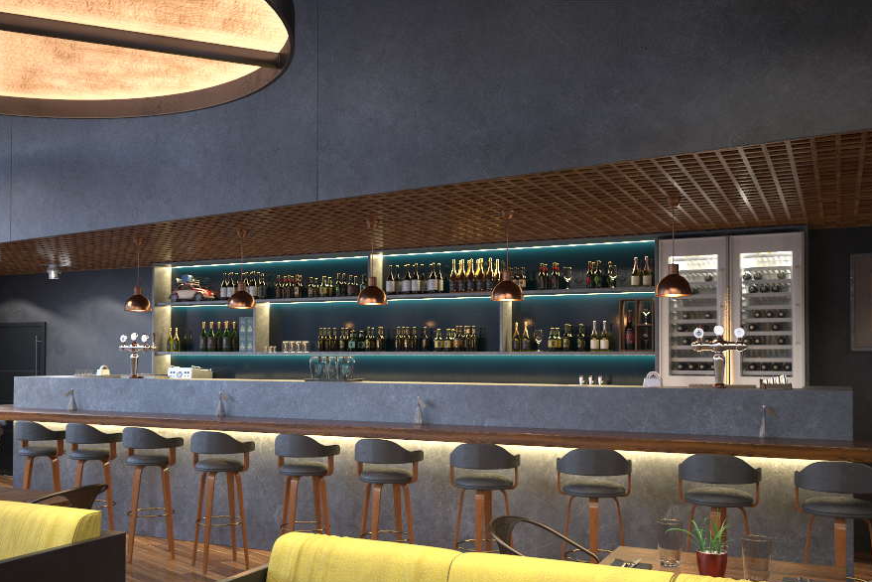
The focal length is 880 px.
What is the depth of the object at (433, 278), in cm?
885.6
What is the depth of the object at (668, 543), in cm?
354.9
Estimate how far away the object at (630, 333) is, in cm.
800.5
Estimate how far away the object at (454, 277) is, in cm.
874.3
